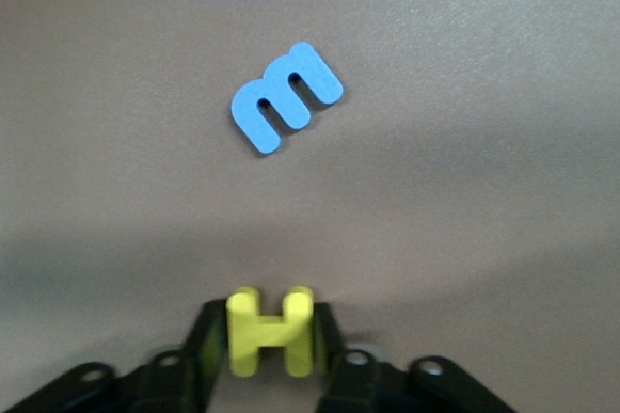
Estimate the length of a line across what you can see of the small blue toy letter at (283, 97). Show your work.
Actual size ≈ 2.2 cm
Endpoints: (265, 73), (305, 124)
Size in pixels = √((305 - 265)² + (124 - 73)²) = 65 px
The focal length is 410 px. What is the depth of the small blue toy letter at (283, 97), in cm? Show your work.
Depth = focal length · actual size / size in pixels = 410 · 2.2 / 65 = 13.9 cm
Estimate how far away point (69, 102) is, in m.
0.155
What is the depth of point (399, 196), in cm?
15.2
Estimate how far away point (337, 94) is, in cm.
14.2
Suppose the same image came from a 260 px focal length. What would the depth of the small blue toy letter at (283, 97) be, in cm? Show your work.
Depth = focal length · actual size / size in pixels = 260 · 2.2 / 65 = 8.8 cm
